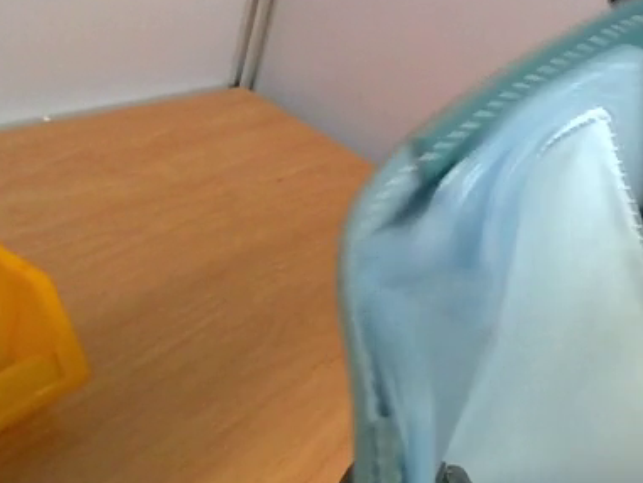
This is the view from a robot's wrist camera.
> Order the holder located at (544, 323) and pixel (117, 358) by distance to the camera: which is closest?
Looks like the holder located at (544, 323).
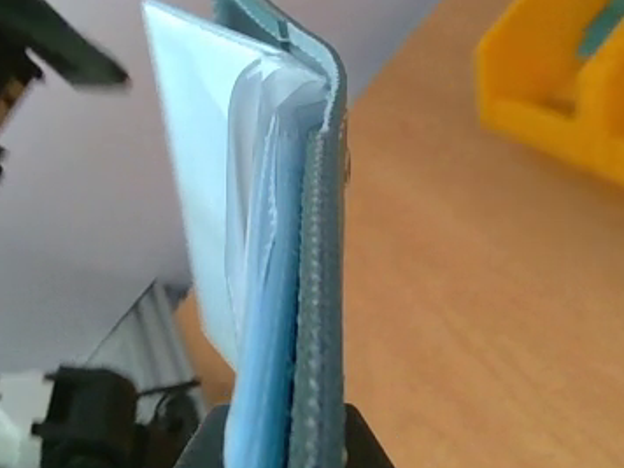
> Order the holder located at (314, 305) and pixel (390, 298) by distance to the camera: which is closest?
Looks like the holder located at (314, 305).
